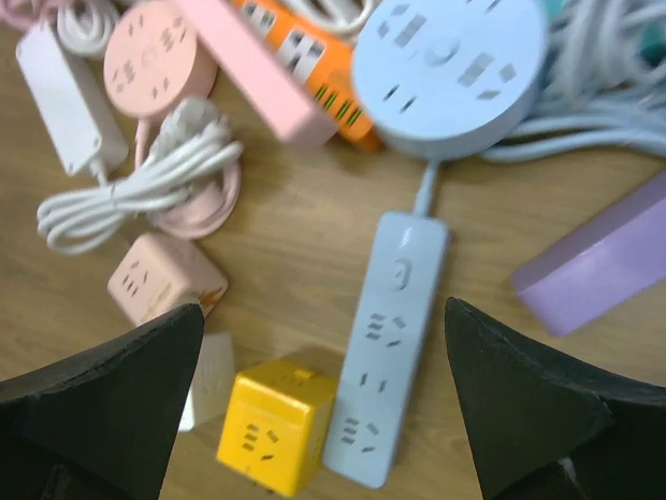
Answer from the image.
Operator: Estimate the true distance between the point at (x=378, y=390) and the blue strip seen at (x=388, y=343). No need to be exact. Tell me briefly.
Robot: About 3 centimetres apart.
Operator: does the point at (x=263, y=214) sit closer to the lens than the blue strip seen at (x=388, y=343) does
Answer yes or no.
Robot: No.
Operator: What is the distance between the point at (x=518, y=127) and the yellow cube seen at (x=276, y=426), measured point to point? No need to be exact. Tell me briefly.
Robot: That's roughly 22 centimetres.
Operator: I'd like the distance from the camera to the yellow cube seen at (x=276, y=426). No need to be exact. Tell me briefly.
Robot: Depth: 25 centimetres.
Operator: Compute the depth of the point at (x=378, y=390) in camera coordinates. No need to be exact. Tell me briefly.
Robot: It's 26 centimetres away.
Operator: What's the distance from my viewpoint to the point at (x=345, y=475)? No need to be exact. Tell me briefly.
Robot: Roughly 27 centimetres from the viewpoint.
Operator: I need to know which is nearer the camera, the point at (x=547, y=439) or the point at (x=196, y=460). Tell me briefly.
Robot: The point at (x=547, y=439) is the nearer one.
